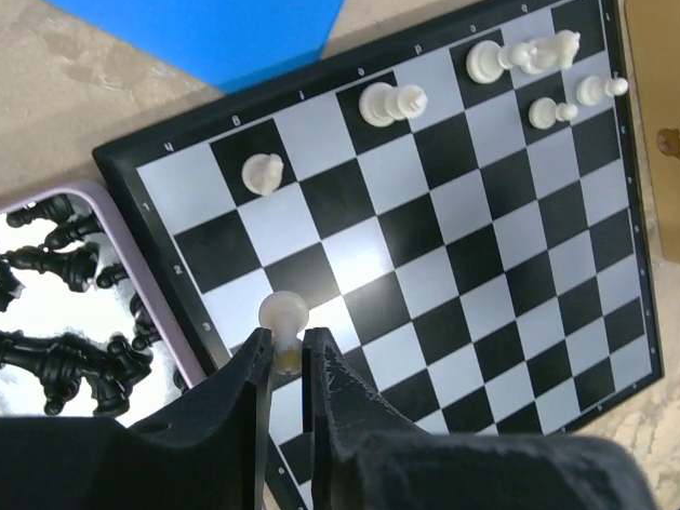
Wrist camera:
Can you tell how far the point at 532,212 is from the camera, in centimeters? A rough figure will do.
Approx. 27 centimeters.

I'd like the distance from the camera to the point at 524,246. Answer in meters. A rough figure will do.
Approx. 0.27 meters.

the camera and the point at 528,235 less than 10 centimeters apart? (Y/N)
N.

